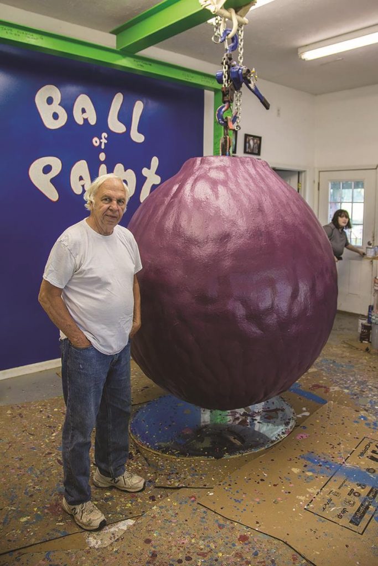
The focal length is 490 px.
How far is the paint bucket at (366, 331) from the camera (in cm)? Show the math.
Endpoints: (366, 322), (364, 342)
Physical size ≈ 17.2 cm
Size in pixels = √((366 − 364)² + (342 − 322)²) = 20 px
Distance from the camera = focal length × physical size / size in pixels = 490 × 17.2 / 20 = 421.4 cm
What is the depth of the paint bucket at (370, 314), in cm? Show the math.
Endpoints: (371, 304), (369, 323)
Physical size ≈ 16.5 cm
Size in pixels = √((371 − 369)² + (323 − 304)²) = 19 px
Distance from the camera = focal length × physical size / size in pixels = 490 × 16.5 / 19 = 425.5 cm
